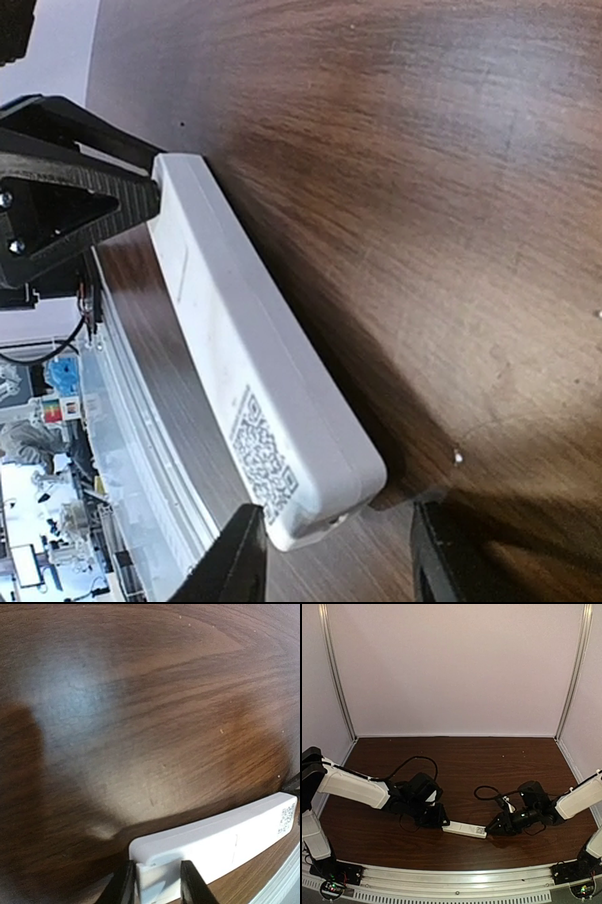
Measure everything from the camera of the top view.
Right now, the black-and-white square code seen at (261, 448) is 0.026 meters from the gripper tips.
